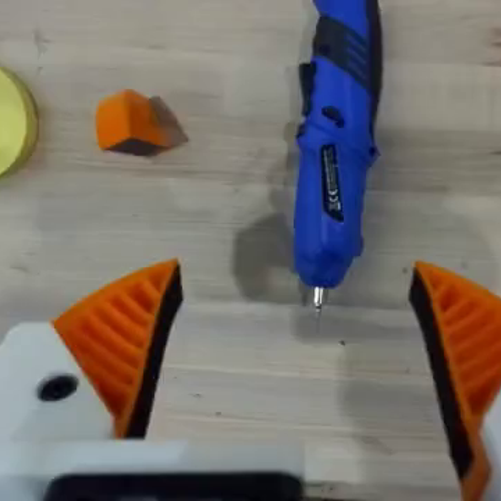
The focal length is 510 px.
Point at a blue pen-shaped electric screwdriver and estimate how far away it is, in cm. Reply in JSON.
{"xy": [340, 77], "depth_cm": 32.7}
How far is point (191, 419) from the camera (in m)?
0.399
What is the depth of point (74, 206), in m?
0.381
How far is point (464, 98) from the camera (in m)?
0.363
